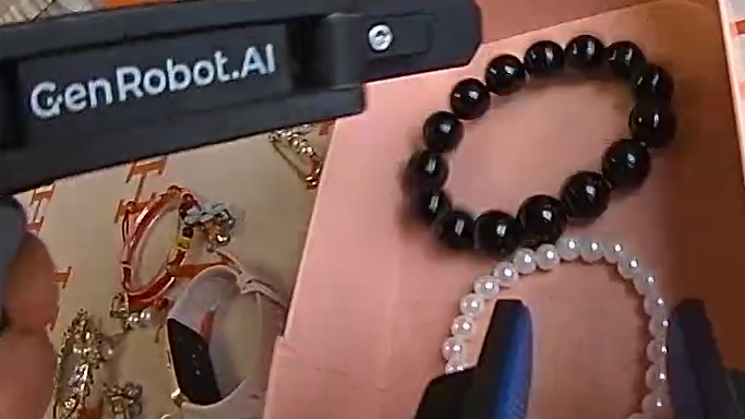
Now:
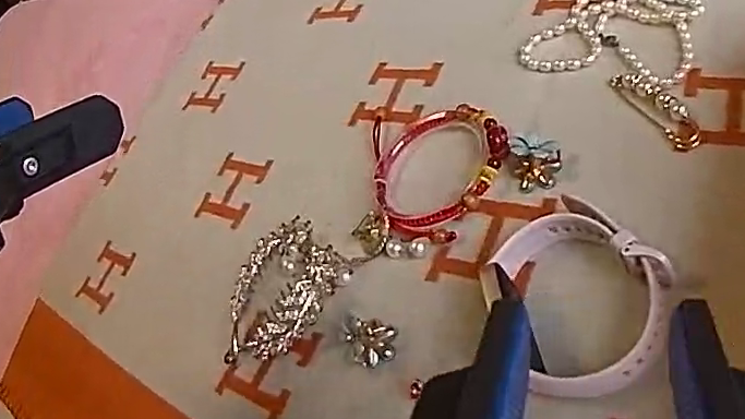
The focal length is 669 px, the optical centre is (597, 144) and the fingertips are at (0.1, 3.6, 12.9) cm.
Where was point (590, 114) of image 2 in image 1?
[254, 171]
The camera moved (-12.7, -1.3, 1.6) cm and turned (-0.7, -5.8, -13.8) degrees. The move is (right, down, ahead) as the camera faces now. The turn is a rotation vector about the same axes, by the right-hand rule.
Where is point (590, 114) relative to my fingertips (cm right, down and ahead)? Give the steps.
Match in image 1: (254, 171)
Lens distortion: too large to triangulate
Depth ≈ 28.3 cm
Right of the camera = (x − centre x) × depth / focal length = (590 − 597) × 28.3 / 669 = -0.3 cm
Down from the camera = (y − centre y) × depth / focal length = (114 − 144) × 28.3 / 669 = -1.3 cm
Offset = (right, down, depth) − fingertips = (-0.3, -1.3, 28.3) − (0.1, 3.6, 12.9) = (-0.4, -4.9, 15.4) cm
Would the fingertips close on that exact spot? no
